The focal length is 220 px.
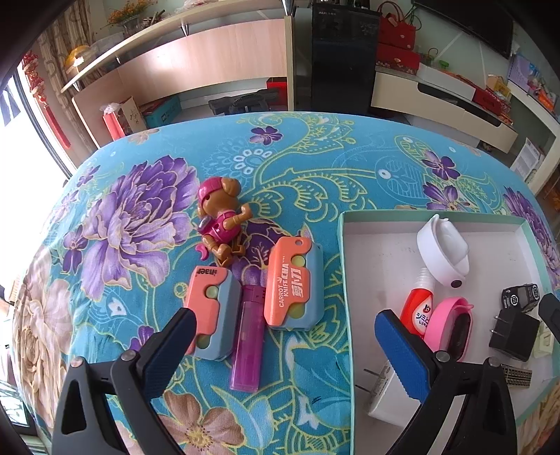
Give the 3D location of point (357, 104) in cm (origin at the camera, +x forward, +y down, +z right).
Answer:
(94.2, -78.0, 40.2)

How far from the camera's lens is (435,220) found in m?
0.14

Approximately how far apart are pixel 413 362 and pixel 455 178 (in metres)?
0.27

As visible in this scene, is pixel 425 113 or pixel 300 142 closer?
pixel 300 142

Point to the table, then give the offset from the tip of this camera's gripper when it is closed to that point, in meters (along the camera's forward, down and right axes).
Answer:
[315, 168], offset (0.093, -0.121, 0.034)

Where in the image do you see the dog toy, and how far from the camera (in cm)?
(220, 220), 17.0 cm

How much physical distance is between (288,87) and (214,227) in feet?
2.70

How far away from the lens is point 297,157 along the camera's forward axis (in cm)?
23.1

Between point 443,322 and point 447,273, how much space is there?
0.04 meters

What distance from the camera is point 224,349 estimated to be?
130mm

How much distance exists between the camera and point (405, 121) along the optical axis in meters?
1.08

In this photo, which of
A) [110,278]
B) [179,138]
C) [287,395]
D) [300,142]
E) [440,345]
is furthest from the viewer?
[179,138]

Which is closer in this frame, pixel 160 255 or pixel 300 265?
pixel 300 265

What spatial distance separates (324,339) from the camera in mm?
144

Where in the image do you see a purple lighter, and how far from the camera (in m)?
(247, 344), 0.137 m

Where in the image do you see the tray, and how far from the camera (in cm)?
[345, 280], 13.3 cm

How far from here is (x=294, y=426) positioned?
0.11 m

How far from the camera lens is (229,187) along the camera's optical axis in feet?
0.56

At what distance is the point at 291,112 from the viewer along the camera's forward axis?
0.28 m

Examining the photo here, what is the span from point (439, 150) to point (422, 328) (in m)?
0.28

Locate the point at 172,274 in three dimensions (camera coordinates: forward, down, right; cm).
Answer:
(17.2, 2.5, -9.9)
